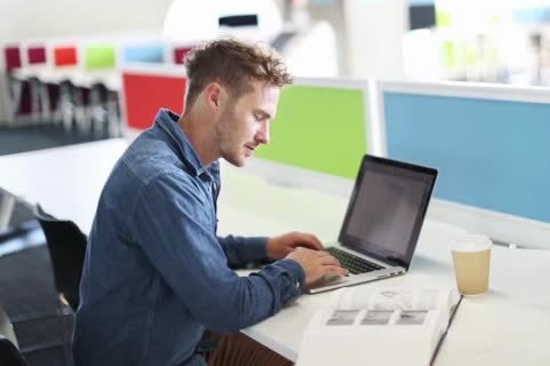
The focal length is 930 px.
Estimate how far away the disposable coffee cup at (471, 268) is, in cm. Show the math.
Edges: (471, 234), (471, 295)
Actual span ~ 12.2 cm
Apparent span = 295 - 234 = 61 px
Distance = focal length * actual span / apparent span = 930 * 12.2 / 61 = 186.0 cm
